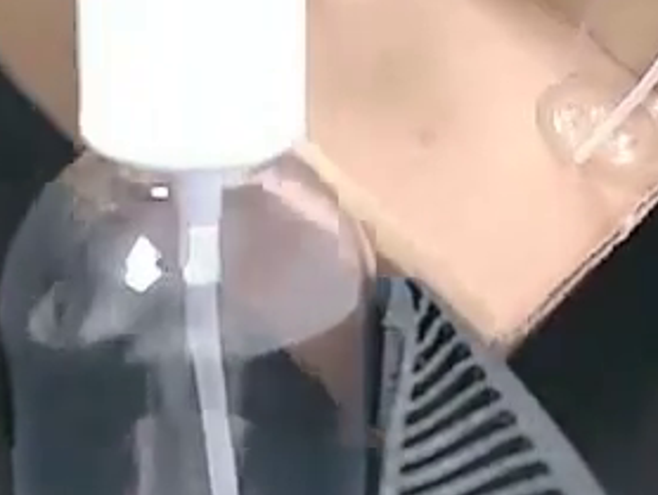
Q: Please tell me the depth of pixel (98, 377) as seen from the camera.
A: 0.108m
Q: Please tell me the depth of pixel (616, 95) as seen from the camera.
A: 0.276m
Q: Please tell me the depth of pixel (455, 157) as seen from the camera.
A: 0.268m
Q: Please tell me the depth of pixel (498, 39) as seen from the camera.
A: 0.294m
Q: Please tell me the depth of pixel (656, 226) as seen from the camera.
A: 0.269m
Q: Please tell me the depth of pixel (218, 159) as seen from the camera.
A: 0.098m
